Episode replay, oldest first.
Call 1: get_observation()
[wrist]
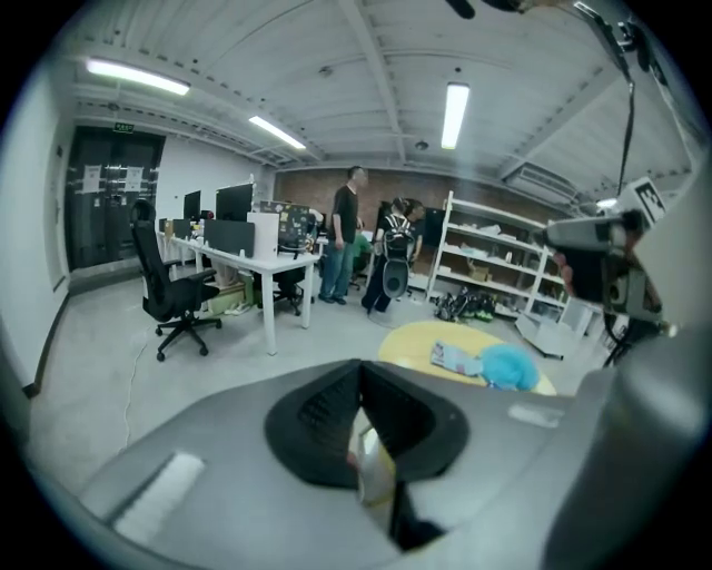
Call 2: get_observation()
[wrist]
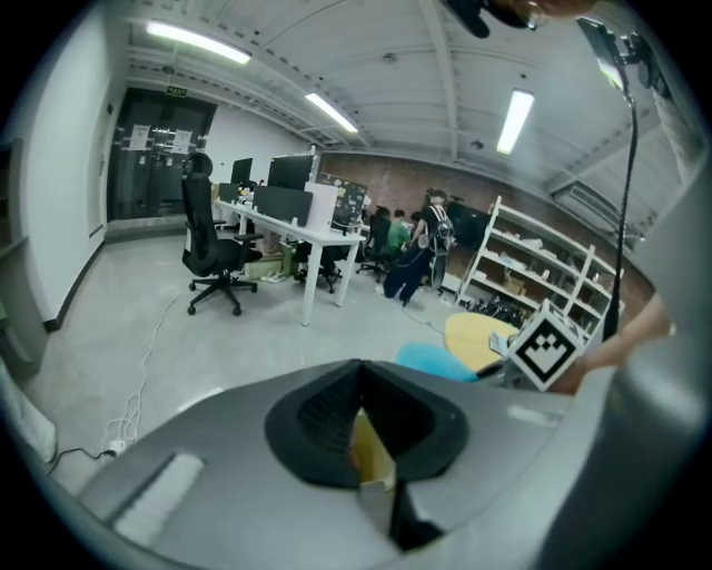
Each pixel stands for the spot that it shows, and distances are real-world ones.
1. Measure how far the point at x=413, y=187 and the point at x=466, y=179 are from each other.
Just about 3.8 ft.
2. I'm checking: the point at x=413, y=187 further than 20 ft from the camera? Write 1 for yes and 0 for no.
0
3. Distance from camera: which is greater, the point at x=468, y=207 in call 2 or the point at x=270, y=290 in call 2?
The point at x=468, y=207 in call 2.
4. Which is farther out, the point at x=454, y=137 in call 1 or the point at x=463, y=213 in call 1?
Farther: the point at x=463, y=213 in call 1
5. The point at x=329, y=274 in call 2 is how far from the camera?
Looks like 6.5 ft.
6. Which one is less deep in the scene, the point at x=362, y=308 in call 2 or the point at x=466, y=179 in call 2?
Looks like the point at x=362, y=308 in call 2.
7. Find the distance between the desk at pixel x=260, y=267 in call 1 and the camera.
Estimated at 3.3 ft.
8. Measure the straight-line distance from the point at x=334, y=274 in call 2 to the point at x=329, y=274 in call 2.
About 0.2 ft, straight-line.
